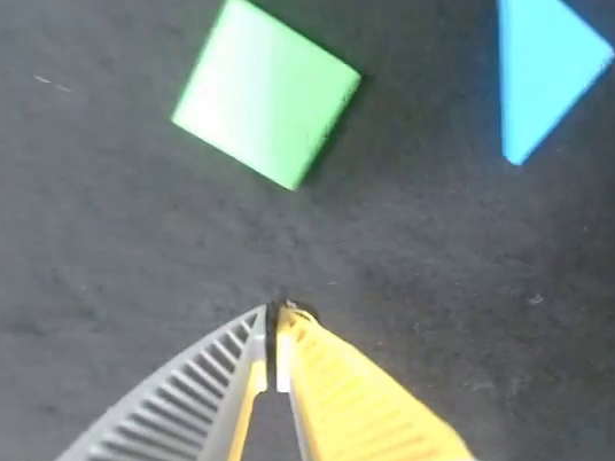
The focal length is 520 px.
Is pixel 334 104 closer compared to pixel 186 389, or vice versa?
pixel 186 389

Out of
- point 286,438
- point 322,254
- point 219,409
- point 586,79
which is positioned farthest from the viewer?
point 286,438

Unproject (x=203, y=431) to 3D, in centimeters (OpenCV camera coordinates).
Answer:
(-1.7, 3.3, 8.6)

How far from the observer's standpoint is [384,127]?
13.8cm

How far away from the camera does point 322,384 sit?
0.339ft

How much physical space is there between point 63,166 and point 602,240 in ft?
0.507

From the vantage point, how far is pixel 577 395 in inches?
6.49

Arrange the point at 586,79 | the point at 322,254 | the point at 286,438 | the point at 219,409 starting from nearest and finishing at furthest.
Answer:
the point at 219,409 < the point at 586,79 < the point at 322,254 < the point at 286,438

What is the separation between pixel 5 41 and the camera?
14.0cm

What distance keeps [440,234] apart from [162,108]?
0.279ft

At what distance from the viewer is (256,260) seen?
155 mm

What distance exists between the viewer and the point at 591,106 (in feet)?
0.441

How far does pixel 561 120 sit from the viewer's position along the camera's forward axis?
0.136m

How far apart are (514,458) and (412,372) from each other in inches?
1.92

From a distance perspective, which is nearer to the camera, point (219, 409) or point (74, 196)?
point (219, 409)

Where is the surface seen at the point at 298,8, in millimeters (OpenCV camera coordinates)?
(-2, -56, 134)

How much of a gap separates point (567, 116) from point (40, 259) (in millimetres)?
156

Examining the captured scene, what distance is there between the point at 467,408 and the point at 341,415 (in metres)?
0.088

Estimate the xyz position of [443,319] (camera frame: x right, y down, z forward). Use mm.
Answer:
(41, 27, 156)

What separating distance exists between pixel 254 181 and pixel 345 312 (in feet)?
0.157

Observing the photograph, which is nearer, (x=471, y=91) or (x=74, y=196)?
(x=471, y=91)

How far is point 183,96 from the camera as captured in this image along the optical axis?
0.144m

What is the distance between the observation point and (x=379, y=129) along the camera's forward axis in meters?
0.138
